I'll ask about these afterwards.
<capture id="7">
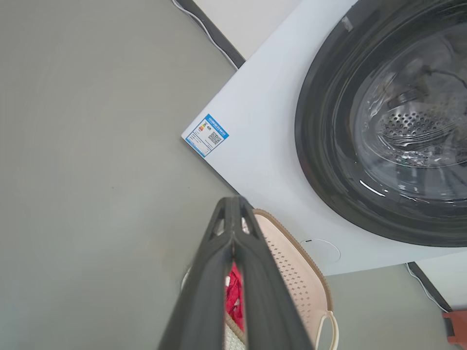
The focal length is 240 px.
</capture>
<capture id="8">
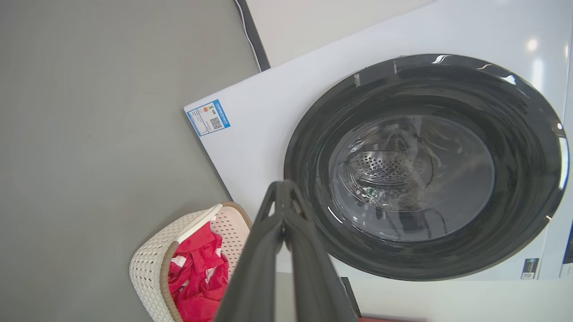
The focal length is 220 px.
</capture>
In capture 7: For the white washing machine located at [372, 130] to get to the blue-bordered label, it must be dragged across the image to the left.
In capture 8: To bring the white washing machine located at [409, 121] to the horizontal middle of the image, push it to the left.
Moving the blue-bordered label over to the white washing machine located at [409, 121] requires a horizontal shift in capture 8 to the right.
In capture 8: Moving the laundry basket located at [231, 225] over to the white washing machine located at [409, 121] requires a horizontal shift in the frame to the right.
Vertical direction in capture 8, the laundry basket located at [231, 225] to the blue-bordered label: up.
